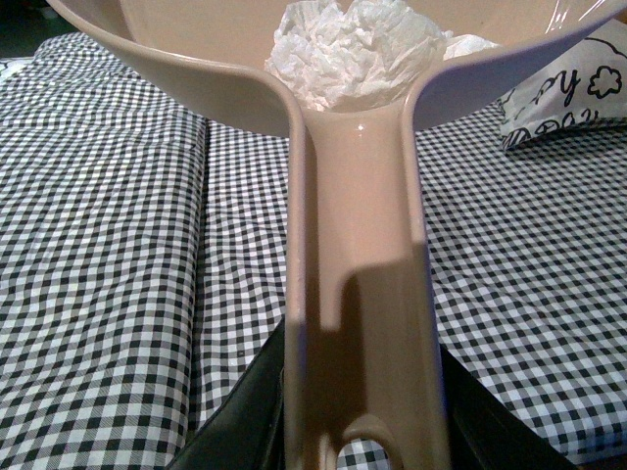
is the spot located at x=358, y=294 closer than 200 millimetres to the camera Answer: Yes.
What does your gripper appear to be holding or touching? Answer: It appears to have a crumpled, thin white material, like paper or plastic, at its jaws.
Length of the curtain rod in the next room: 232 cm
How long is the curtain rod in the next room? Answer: The curtain rod in the next room is 232 cm long.
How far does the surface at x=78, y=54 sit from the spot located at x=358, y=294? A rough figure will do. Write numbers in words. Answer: One thousand three hundred eighteen millimetres.
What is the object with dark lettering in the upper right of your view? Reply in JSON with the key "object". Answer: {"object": "pillow"}
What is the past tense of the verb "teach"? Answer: Taught
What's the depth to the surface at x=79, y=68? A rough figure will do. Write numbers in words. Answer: One thousand fifteen millimetres.
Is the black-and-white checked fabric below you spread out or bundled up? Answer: The checked fabric is spread out.
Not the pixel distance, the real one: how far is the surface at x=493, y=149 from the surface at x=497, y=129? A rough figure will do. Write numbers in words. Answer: Eighty-eight millimetres.
